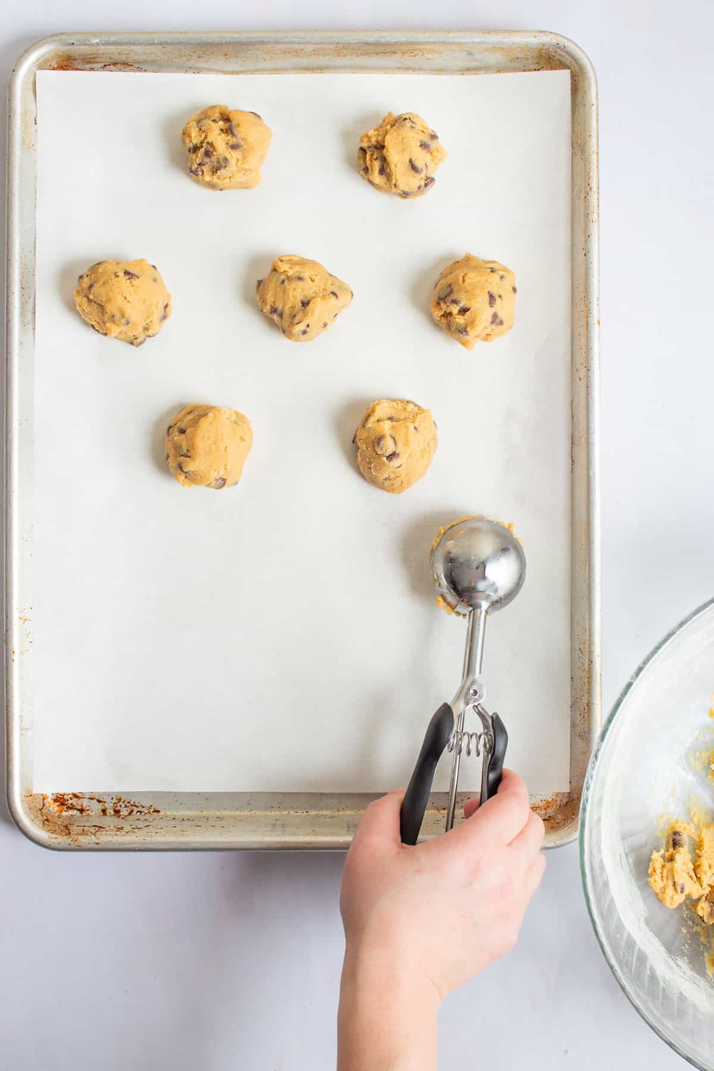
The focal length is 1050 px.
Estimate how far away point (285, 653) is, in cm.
58.5
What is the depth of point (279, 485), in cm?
58.8
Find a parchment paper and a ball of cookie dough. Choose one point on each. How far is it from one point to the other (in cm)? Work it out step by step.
Parchment paper: pixel (301, 532), depth ≈ 58.5 cm
Ball of cookie dough: pixel (123, 299), depth ≈ 56.7 cm
Difference in the image plane ≈ 15.8 cm
Depth difference = 58.5 − 56.7 = 1.8 cm
Straight-line distance = √(difference in the image plane² + depth difference²) = √(15.8² + 1.8²) = 15.9 cm
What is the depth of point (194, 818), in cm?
58.5
